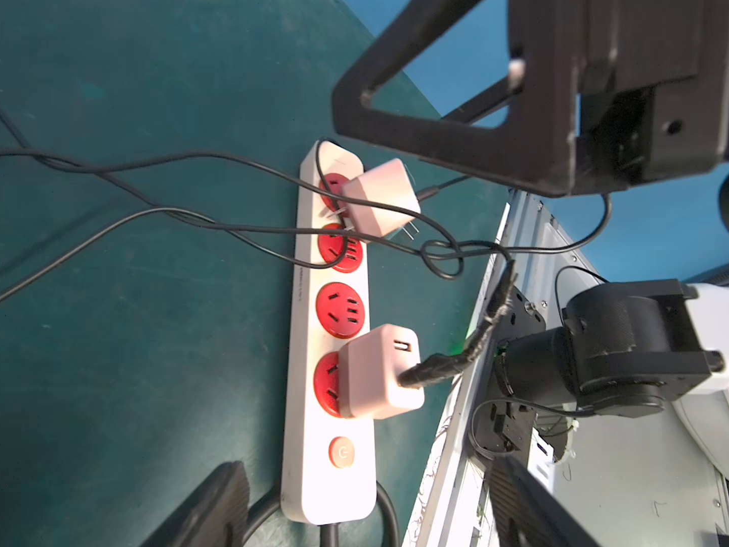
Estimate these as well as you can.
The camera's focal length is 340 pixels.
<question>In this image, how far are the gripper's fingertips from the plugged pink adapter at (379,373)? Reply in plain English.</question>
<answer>Right now, the plugged pink adapter at (379,373) is 7.4 centimetres from the gripper tips.</answer>
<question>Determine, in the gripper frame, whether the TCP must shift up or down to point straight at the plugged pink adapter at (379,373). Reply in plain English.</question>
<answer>In the gripper's frame, the vertical direction toward the plugged pink adapter at (379,373) is down.</answer>
